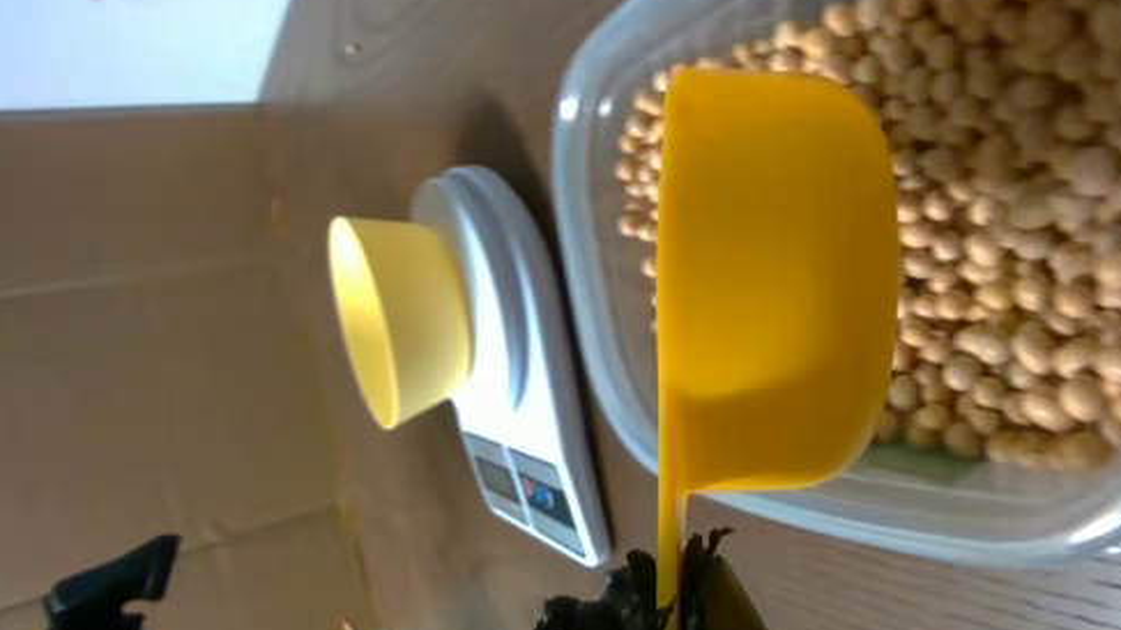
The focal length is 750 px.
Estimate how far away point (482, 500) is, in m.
0.575
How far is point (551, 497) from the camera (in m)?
0.408
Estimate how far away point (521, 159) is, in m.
0.390
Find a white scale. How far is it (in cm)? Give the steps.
Position in the image: (516, 403)
Edge pixels: (465, 166), (550, 545)
Apparent size = √((550 − 465)² + (545 − 166)²) = 388 px
Actual size ≈ 21.8 cm
Depth = focal length × actual size ÷ apparent size = 750 × 21.8 ÷ 388 = 42.1 cm
